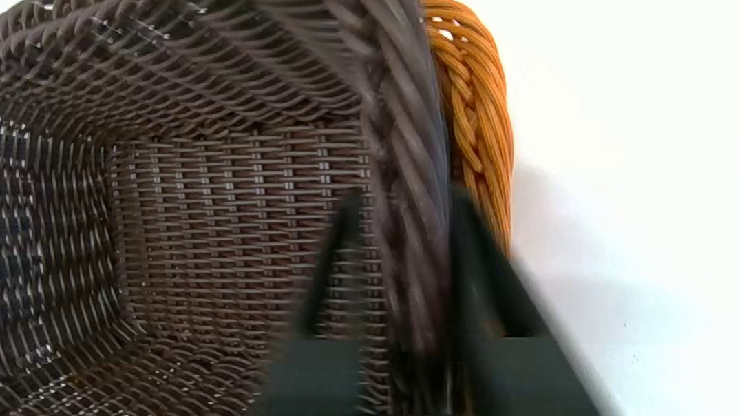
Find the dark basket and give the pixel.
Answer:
(193, 208)

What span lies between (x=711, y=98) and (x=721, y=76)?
1.1cm

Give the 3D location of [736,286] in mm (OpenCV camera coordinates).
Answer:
(191, 41, 240)

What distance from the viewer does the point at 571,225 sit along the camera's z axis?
0.257 meters

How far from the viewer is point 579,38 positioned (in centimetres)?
24.7

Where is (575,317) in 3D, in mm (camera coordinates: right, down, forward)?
(118, 63, 260)

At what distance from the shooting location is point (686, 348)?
0.247 meters

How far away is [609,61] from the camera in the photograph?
0.803 ft

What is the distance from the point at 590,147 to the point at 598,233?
0.047m

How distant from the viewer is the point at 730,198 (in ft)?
0.778

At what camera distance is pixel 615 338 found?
25.6 centimetres

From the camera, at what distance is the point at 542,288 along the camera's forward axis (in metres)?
0.264

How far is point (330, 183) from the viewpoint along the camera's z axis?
9.70 inches

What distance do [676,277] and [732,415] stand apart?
80mm

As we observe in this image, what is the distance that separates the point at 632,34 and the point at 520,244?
124mm
